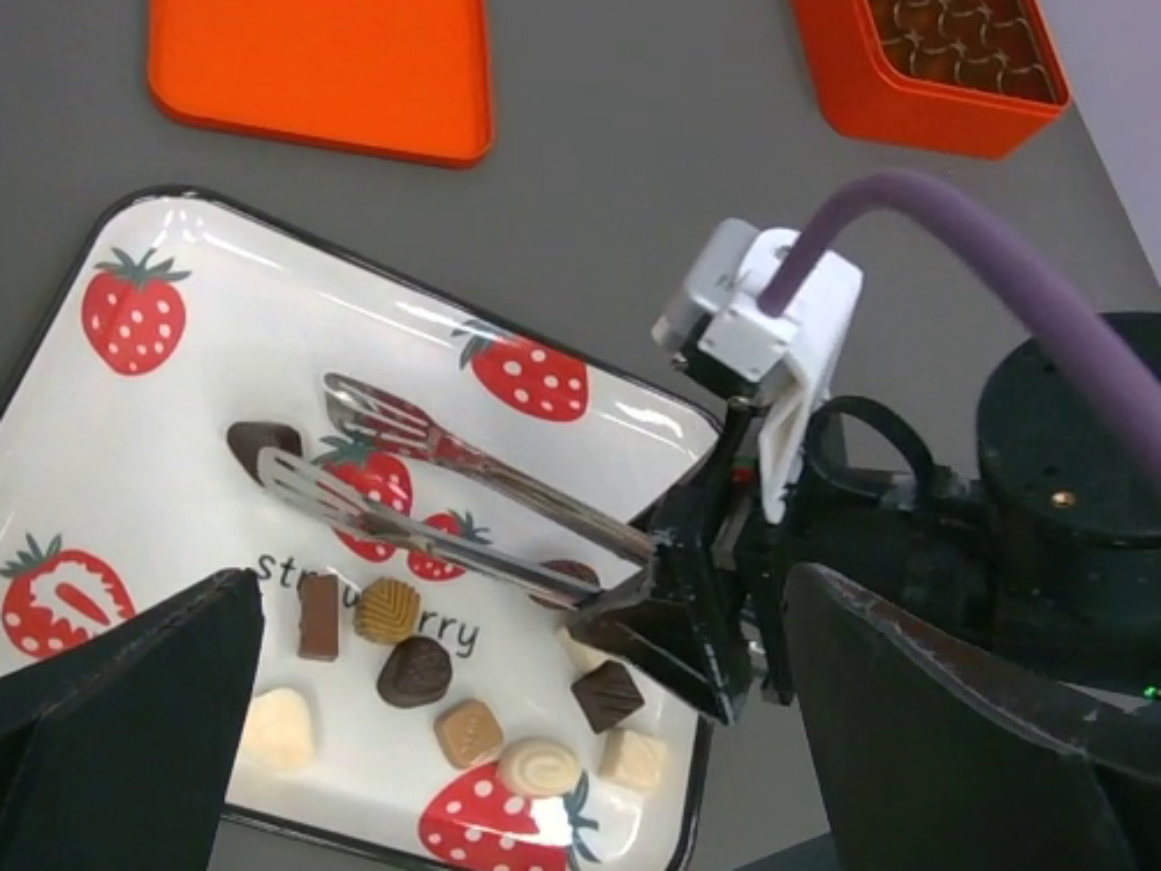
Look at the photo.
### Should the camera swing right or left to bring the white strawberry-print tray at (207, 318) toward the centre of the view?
left

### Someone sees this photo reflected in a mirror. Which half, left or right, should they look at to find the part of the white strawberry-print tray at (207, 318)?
right

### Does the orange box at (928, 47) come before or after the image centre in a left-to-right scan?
after

